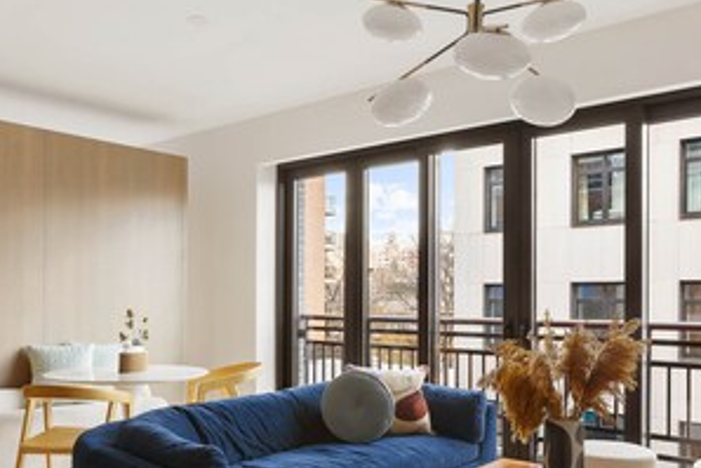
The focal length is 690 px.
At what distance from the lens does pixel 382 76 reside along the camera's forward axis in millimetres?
4992

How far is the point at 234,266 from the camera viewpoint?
6.07 meters

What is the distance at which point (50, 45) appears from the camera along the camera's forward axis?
437 cm

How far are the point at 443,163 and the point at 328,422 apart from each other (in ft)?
7.45

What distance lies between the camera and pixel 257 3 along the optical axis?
380cm

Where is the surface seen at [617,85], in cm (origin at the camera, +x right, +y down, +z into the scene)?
(149, -81, 399)

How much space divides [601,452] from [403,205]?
2507 millimetres

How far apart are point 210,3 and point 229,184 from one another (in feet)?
8.34

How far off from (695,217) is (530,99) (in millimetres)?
2067

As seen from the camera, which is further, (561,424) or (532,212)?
(532,212)

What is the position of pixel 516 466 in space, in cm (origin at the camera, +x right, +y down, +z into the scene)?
(67, 95, 271)

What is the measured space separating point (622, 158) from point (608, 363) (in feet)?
7.82

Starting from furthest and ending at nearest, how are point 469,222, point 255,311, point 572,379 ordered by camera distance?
point 255,311 > point 469,222 > point 572,379

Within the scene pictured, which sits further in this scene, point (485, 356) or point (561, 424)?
point (485, 356)

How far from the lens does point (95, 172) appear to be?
5417 millimetres

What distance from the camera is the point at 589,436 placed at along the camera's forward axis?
160 inches

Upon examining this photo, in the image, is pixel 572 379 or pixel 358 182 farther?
pixel 358 182

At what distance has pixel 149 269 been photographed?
5737 millimetres

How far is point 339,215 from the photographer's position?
18.4 ft

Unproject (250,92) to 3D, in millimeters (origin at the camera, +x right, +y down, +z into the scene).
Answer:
(-746, -1027, 5372)

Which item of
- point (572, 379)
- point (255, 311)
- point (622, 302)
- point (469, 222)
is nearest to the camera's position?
point (572, 379)

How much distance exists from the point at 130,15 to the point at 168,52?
1.92 ft

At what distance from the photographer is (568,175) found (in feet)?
14.6
